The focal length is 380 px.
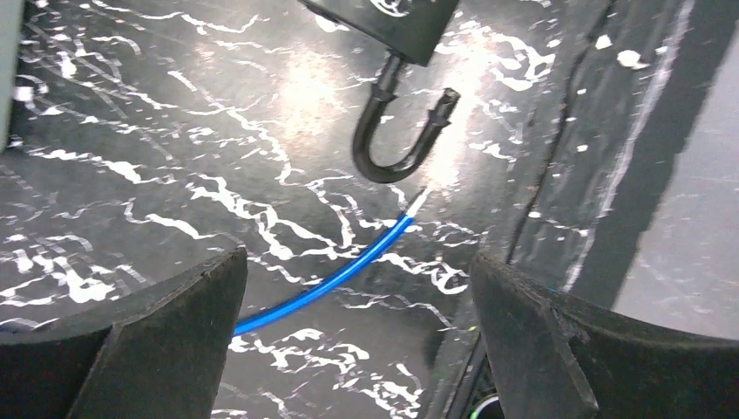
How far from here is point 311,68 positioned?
34.0cm

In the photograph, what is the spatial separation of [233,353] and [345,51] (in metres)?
0.311

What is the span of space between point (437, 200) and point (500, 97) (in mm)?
112

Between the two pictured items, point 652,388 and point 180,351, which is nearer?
point 652,388

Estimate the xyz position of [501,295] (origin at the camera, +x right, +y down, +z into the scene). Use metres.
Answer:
(0.043, 0.025, 0.115)

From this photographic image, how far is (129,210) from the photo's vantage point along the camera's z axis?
1.160ft

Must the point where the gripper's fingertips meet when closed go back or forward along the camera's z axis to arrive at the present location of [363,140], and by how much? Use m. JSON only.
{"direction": "forward", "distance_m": 0.198}

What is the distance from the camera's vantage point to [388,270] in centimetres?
37.2

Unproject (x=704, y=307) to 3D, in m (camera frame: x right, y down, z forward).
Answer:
(0.358, 0.099, 0.390)

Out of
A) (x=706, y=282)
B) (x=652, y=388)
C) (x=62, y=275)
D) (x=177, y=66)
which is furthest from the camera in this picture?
(x=706, y=282)

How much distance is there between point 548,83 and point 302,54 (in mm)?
230

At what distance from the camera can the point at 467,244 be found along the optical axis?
0.371 metres

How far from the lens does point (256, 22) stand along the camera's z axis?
1.089 feet

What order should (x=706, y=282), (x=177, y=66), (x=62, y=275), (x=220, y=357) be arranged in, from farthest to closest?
1. (x=706, y=282)
2. (x=62, y=275)
3. (x=177, y=66)
4. (x=220, y=357)

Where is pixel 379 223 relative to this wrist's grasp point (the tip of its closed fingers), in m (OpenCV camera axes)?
(0.019, -0.007, 0.215)

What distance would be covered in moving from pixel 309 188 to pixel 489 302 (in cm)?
25.4

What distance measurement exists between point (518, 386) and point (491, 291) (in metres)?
0.031

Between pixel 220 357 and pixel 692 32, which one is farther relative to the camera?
pixel 692 32

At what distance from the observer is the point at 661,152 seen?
0.362 meters

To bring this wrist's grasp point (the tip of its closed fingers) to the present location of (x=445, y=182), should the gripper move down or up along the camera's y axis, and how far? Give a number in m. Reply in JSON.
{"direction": "up", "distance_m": 0.047}

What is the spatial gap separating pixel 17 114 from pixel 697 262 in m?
0.671

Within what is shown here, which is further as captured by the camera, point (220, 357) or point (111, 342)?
point (220, 357)

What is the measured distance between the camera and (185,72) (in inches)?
13.24

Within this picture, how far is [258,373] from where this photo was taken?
384mm

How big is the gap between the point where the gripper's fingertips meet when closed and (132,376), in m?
0.087

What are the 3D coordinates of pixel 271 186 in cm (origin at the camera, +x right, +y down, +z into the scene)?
(-8.6, -2.5, 35.5)

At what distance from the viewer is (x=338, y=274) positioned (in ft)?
1.191
